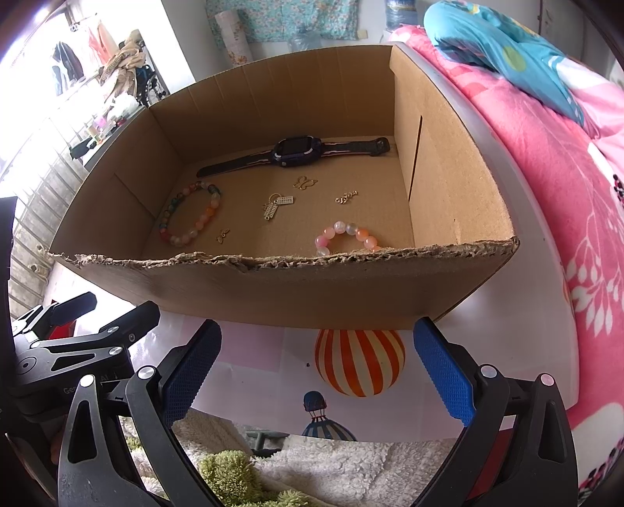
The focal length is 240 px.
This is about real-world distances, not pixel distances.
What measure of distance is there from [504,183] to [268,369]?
26.4 centimetres

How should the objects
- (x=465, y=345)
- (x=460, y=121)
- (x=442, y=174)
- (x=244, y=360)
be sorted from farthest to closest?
(x=244, y=360) > (x=465, y=345) > (x=442, y=174) > (x=460, y=121)

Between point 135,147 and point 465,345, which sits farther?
point 135,147

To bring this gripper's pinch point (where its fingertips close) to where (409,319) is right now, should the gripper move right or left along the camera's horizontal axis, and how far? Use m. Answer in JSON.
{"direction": "right", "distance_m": 0.047}

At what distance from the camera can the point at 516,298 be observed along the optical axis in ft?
0.435

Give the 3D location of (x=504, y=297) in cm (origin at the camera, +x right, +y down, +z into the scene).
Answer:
(13.8, 3.0, 13.6)

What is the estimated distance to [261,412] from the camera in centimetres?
13.6

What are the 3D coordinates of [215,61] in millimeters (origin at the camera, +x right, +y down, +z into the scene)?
(-856, -1623, 1362)

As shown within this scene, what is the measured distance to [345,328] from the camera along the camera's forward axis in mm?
150

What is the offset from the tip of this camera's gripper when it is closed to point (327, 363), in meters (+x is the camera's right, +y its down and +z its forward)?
(0.005, 0.034, 0.018)

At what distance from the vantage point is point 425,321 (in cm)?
9.9

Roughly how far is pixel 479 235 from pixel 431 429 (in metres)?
0.129

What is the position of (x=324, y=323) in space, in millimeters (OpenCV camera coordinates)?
(3, 39, 136)

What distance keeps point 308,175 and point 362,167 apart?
0.177 ft

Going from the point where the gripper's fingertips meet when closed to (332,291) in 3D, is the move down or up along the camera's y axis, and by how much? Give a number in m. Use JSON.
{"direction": "up", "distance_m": 0.025}

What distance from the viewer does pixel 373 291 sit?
0.078 m

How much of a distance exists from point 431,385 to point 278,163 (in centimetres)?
24.1

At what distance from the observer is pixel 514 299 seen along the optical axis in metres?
0.133

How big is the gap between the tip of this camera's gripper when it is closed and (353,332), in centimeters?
3.7

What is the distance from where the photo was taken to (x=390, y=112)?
215 mm

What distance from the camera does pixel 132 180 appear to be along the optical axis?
0.666 ft

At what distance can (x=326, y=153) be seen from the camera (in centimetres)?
23.3

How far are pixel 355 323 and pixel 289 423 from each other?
0.084m

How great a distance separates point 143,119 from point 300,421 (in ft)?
1.153

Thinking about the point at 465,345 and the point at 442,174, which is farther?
the point at 465,345

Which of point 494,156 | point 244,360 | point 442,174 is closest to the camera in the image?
point 442,174
